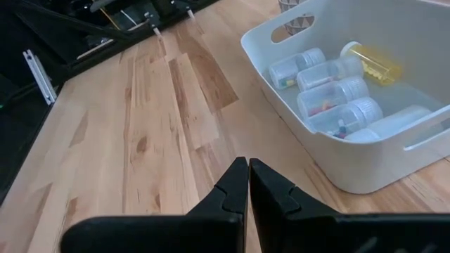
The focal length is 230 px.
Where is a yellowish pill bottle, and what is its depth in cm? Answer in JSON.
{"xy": [383, 71], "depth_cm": 24.2}
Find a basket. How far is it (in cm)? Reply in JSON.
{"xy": [396, 25], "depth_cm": 21.6}
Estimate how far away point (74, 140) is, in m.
0.400
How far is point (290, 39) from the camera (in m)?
0.276
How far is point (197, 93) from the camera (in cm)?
36.4
